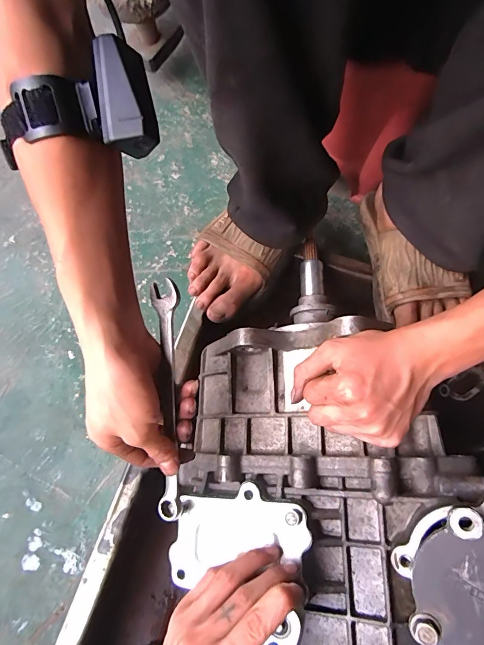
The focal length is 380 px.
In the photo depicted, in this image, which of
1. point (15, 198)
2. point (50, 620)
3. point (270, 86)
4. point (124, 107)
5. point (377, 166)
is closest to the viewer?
point (270, 86)

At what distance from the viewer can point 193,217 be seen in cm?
60.6

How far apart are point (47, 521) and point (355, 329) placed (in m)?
0.440

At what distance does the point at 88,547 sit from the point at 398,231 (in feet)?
1.700

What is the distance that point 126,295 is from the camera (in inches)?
11.22

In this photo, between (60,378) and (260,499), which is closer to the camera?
(260,499)

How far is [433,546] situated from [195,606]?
0.164 meters

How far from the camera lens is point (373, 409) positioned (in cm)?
26.9

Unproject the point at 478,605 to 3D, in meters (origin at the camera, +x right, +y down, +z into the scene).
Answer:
(0.141, 0.169, 0.221)

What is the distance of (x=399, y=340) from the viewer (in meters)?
0.291

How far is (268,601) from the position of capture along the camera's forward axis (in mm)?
241

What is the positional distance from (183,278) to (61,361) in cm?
20.6

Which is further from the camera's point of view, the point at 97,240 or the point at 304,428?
the point at 304,428

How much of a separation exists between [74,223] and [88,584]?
1.084ft

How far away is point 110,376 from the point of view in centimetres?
25.9

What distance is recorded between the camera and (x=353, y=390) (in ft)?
0.883

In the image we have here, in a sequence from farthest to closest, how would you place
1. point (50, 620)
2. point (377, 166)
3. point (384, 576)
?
point (377, 166) > point (50, 620) > point (384, 576)

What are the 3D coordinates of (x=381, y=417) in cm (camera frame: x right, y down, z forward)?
(10.1, 6.8, 27.3)

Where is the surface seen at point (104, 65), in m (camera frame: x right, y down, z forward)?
(-0.090, -0.167, 0.255)

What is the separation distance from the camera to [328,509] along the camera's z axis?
311 millimetres

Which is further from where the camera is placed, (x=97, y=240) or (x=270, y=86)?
(x=97, y=240)

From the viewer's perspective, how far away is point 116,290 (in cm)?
27.5

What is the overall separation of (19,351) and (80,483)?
20.1cm
